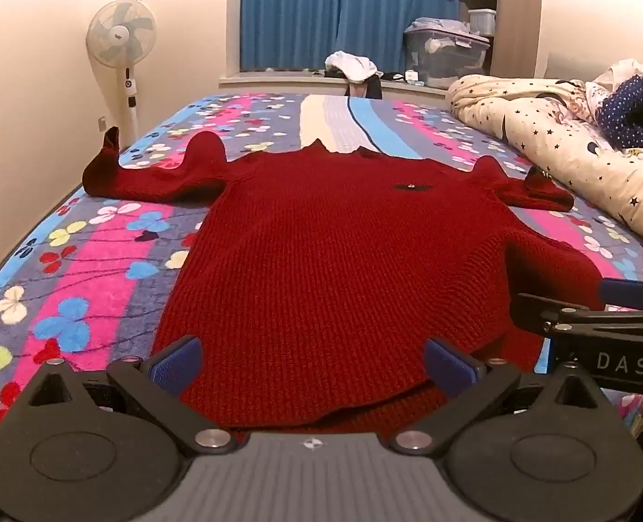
Q: What's the distance from my viewpoint to the flowered striped bedsheet at [96, 271]? Answer in a sentence.
A: From the viewpoint of this photo, the flowered striped bedsheet at [96, 271] is 33.9 cm away.
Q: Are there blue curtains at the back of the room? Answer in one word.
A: Yes
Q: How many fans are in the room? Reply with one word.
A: One
Q: Roughly how far is the flowered striped bedsheet at [96, 271] from the spot at [139, 348] in the actual scene? Reply in plain English.
A: Straight-line distance, the flowered striped bedsheet at [96, 271] to the spot at [139, 348]: 14.3 cm.
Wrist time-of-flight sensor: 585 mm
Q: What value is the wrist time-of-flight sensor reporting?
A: The wrist time-of-flight sensor reports 585 mm.
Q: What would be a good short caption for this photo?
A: A garment is spread out on a bed in front of a robot gripper.
Q: How long would a straight line from the red knitted sweater at [335, 244] to the star-print quilt at [578, 143] be? Answer in a sentence.
A: The red knitted sweater at [335, 244] and the star-print quilt at [578, 143] are 88.4 cm apart.
Q: Let me know the depth of the spot at [266, 230]. Answer in a sentence.
A: The camera sees the spot at [266, 230] at a depth of 39.3 cm.
